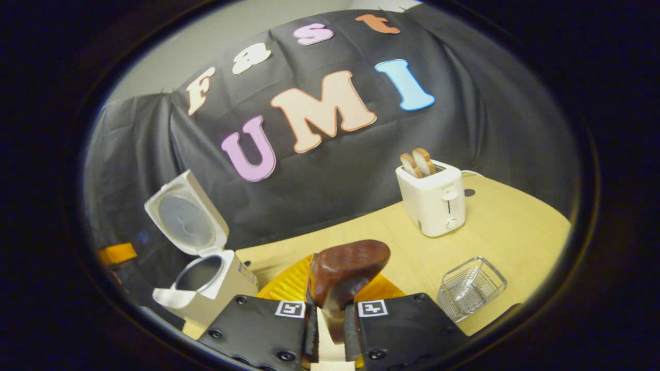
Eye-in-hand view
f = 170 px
**the camera and the wooden spoon at <345, 273> more than 0.03 m apart?
1. Yes 2. No**
1

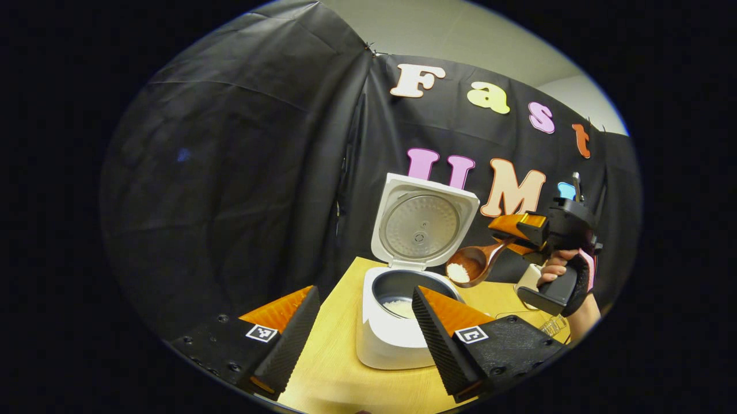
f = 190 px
**the camera and pixel <234, 202> more than 0.7 m apart?
1. No 2. Yes**
1

